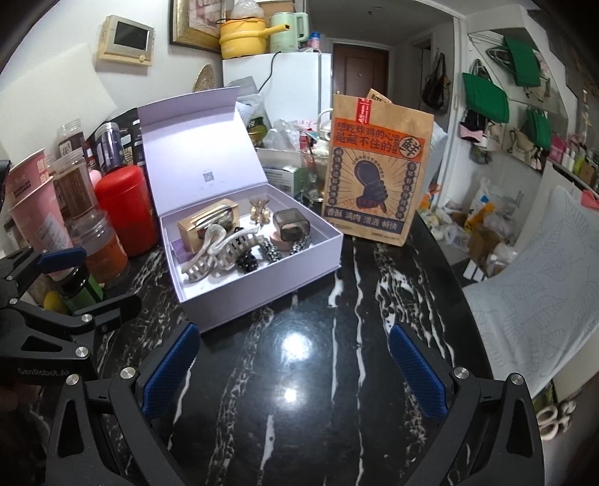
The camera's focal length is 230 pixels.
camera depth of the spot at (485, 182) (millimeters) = 1398
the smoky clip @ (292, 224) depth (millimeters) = 330
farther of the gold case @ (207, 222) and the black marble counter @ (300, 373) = gold case
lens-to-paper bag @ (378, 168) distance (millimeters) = 313
